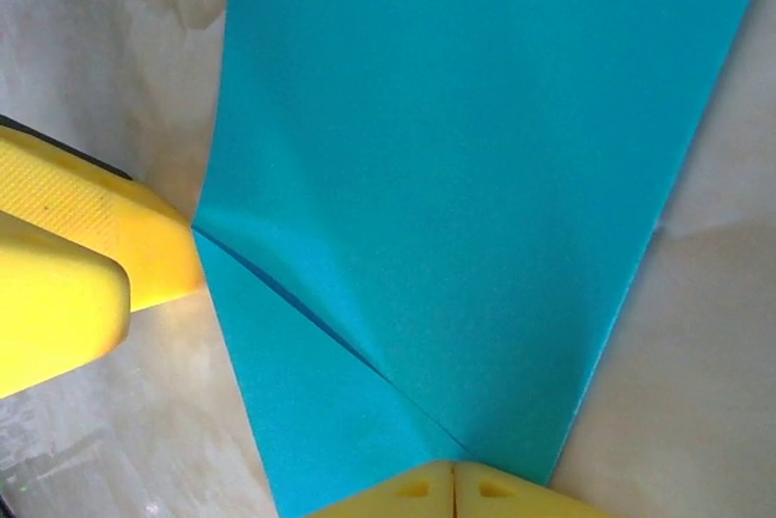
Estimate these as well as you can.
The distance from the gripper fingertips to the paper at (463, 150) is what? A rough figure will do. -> Approximately 6cm.
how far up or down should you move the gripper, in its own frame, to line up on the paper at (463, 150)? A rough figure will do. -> 5cm up.
